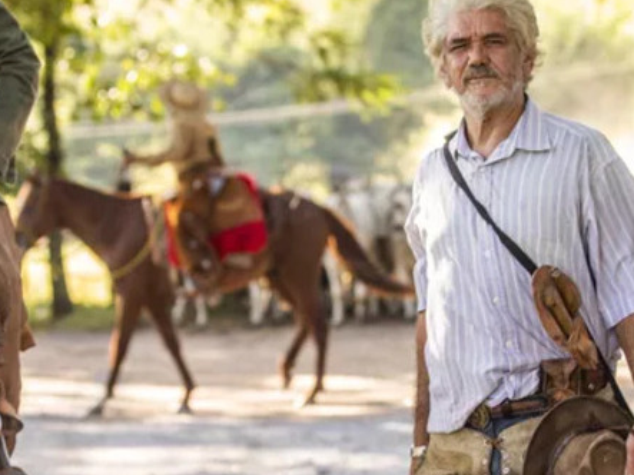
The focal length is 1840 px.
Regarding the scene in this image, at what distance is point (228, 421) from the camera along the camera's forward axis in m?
15.2

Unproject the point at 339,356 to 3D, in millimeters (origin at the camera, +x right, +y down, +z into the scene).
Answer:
(254, 1325, 20440)

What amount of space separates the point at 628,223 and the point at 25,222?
40.5ft

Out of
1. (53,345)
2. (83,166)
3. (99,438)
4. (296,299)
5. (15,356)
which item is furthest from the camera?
(83,166)

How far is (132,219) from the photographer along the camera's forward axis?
16.6 meters

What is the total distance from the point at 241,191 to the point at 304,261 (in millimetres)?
997

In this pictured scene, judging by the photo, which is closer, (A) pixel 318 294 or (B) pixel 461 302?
(B) pixel 461 302

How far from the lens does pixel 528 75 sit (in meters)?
4.27

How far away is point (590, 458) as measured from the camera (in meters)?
3.93

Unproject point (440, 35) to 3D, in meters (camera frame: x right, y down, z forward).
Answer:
(0.28, -0.46, 4.22)

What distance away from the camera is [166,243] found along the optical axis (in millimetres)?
16365

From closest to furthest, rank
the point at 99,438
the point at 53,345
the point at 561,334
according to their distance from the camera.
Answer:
1. the point at 561,334
2. the point at 99,438
3. the point at 53,345

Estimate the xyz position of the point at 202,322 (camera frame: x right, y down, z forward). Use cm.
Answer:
(-156, 116, 2518)

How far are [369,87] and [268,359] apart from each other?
560 centimetres

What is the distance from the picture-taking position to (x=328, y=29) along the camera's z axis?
26.4 metres

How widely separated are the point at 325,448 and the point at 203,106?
4246 millimetres

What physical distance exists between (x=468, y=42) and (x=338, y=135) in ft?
227

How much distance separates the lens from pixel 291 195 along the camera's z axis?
17.1m

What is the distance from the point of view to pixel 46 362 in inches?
829

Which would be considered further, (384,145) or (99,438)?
(384,145)

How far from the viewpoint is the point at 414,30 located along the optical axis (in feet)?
251

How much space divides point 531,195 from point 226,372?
15.6m
